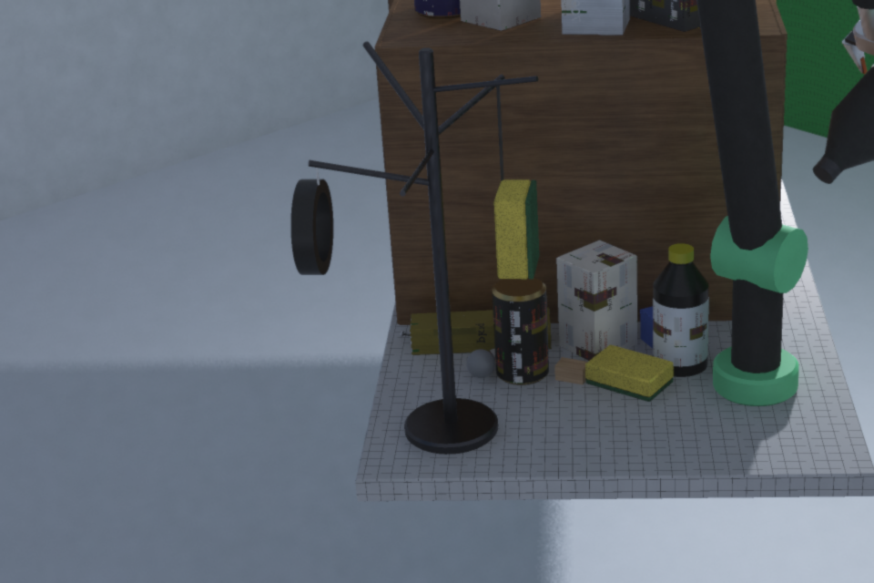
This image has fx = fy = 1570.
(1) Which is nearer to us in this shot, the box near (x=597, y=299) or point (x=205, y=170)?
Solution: The box near (x=597, y=299).
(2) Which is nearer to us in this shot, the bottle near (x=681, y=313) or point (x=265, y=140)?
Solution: The bottle near (x=681, y=313).
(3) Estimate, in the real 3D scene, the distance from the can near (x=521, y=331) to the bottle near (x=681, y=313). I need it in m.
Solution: Approximately 0.19 meters.
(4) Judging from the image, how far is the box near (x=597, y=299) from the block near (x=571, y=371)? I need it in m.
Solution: Approximately 0.09 meters.
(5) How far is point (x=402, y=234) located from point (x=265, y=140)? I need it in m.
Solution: Approximately 3.53 meters.
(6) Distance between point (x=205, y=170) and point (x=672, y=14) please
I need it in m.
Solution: Approximately 3.52 meters.
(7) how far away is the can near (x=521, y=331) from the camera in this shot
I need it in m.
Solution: Approximately 1.89 meters.
